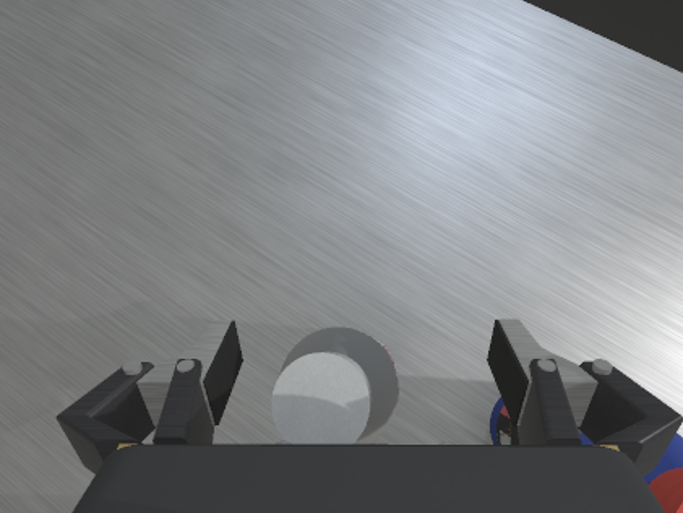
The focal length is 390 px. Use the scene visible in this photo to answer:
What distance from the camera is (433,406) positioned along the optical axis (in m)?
0.233

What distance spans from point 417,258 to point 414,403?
0.091 meters

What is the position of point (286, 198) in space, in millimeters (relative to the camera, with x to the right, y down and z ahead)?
(-37, -39, 275)

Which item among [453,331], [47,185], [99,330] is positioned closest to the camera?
[453,331]

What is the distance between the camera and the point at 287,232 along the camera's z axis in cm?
26.9

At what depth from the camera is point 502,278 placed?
0.804ft

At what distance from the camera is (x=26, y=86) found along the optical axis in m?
0.322

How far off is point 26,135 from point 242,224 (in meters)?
0.188

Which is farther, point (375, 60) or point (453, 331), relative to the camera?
point (375, 60)

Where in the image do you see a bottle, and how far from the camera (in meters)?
(336, 390), 0.116 meters

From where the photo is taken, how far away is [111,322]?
0.270 meters

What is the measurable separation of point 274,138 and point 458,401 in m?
0.216

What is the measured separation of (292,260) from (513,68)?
0.203 m

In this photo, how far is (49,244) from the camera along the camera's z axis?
11.38 inches

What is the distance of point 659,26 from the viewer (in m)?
0.920

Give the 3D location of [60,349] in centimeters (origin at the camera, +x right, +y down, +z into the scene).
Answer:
(-19.0, 6.4, 27.0)

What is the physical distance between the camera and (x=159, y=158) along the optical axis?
0.294 m
